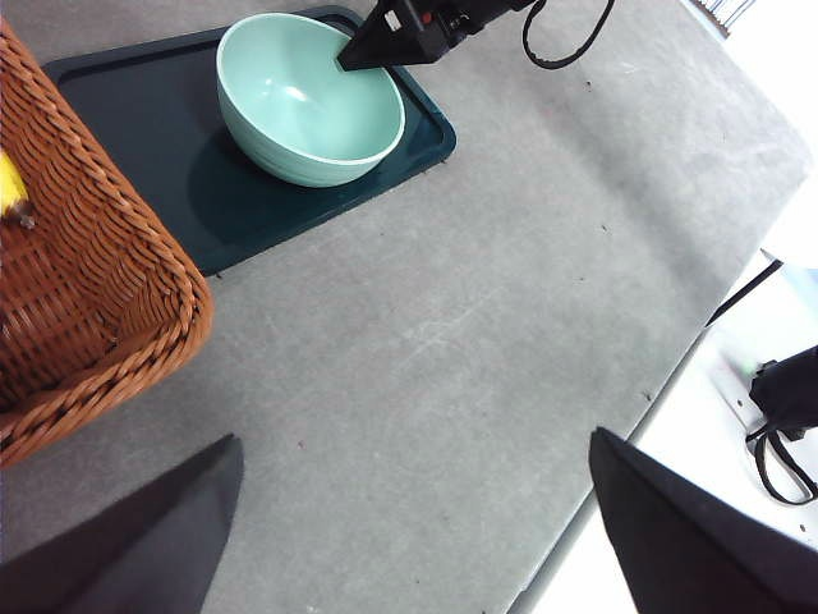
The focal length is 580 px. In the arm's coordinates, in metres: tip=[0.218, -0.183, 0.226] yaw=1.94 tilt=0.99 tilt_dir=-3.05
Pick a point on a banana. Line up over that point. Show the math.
Banana: pixel (15, 205)
Spot straight below the gripper: (261, 587)
Offset right in the image ≈ -0.142 m
Offset up in the image ≈ 0.145 m
Image right, in the arm's axes = (cos(yaw), sin(yaw)) = (cos(1.94), sin(1.94)) = (-0.361, 0.933)
Image up, in the arm's axes = (-sin(yaw), cos(yaw)) = (-0.933, -0.361)
Move = offset right * image right + offset up * image up = -0.142 * (-0.361, 0.933) + 0.145 * (-0.933, -0.361) = (-0.084, -0.185) m
Target = tip + move = (0.218, -0.183) + (-0.084, -0.185) = (0.134, -0.368) m
Length of the move = sqrt((-0.084)^2 + (-0.185)^2) = 0.203 m
Already lined up (within 0.02 m)? 0.203 >= 0.02, so no
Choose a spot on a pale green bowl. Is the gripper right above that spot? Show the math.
Pale green bowl: pixel (316, 122)
Spot straight below the gripper: (261, 587)
Offset right in the image ≈ -0.008 m, ignoring height (the point only appears right of the landing spot because of the viewpoint)
Offset up in the image ≈ 0.304 m
Image right, in the arm's axes = (cos(yaw), sin(yaw)) = (cos(1.94), sin(1.94)) = (-0.361, 0.933)
Image up, in the arm's axes = (-sin(yaw), cos(yaw)) = (-0.933, -0.361)
Move = offset right * image right + offset up * image up = -0.008 * (-0.361, 0.933) + 0.304 * (-0.933, -0.361) = (-0.281, -0.117) m
Target = tip + move = (0.218, -0.183) + (-0.281, -0.117) = (-0.063, -0.300) m
Length of the move = sqrt((-0.281)^2 + (-0.117)^2) = 0.304 m
Lined up (within 0.02 m)? 0.304 >= 0.02, so no
